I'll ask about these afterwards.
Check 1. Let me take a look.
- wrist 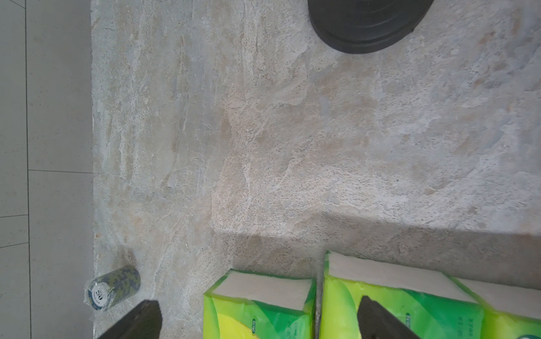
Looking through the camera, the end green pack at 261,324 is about 6.5 inches away.
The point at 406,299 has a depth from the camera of 5.7 inches.
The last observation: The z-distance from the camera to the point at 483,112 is 7.6 inches.
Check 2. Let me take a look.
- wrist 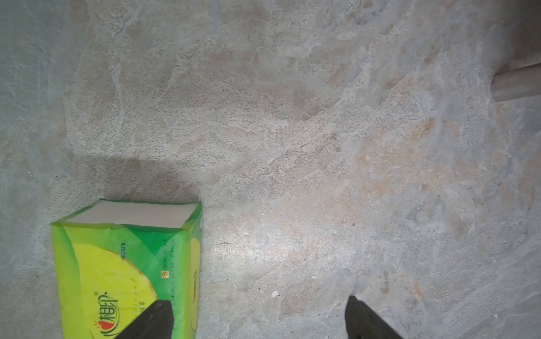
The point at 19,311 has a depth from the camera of 8.0 inches.
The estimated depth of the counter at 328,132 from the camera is 8.7 inches.
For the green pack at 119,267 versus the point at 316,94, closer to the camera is the green pack at 119,267.
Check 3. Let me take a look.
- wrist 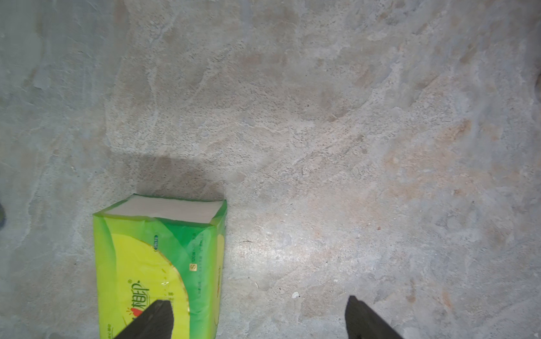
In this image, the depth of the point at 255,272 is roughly 9.2 inches.
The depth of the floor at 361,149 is 8.8 inches.
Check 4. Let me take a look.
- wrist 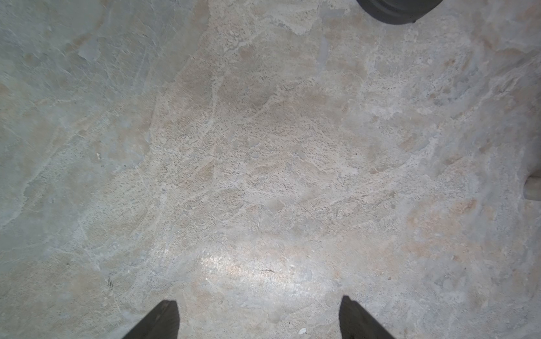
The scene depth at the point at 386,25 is 8.5 inches.
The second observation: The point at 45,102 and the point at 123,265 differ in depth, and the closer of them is the point at 123,265.
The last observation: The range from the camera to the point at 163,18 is 7.2 inches.
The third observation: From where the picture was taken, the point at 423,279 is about 9.7 inches away.
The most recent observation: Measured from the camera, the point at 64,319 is 7.4 inches away.
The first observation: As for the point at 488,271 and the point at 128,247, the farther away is the point at 128,247.
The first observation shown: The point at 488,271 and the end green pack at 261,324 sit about 7.6 inches from each other.
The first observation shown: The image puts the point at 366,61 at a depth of 8.6 inches.
